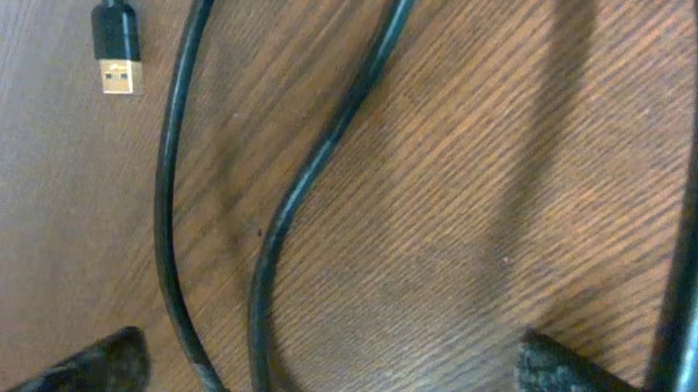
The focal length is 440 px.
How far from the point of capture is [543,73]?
9.4cm

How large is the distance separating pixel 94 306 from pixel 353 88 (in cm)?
17.6

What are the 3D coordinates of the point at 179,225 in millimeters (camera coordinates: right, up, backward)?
(-65, -11, -167)

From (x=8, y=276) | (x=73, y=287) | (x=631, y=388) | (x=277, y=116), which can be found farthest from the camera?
(x=8, y=276)

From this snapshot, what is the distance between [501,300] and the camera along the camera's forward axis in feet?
0.34

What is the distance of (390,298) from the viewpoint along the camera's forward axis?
11.9 cm

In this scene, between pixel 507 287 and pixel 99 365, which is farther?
pixel 507 287

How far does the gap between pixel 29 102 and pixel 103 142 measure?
0.249 feet

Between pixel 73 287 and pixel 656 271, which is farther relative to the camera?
pixel 73 287

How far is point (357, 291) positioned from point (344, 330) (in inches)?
0.54

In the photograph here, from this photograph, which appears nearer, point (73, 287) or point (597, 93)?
point (597, 93)

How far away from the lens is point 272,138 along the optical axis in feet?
0.45

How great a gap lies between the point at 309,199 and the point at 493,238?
5.5 centimetres

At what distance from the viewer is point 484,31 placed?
10.0 centimetres

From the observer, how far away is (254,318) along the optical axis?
14.5 cm

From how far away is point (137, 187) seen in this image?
18.0 centimetres

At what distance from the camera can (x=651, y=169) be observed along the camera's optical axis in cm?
8.5

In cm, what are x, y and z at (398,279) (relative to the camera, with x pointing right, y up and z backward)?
(1.3, -2.2, -11.8)

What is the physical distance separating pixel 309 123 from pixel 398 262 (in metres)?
0.05

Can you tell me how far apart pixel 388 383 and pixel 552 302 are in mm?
51

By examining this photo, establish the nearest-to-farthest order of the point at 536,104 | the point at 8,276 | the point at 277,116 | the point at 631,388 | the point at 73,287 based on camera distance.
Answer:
the point at 631,388
the point at 536,104
the point at 277,116
the point at 73,287
the point at 8,276

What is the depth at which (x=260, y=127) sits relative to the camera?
140mm

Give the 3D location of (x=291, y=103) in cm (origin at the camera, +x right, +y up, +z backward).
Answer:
(-1.7, 2.8, -13.2)
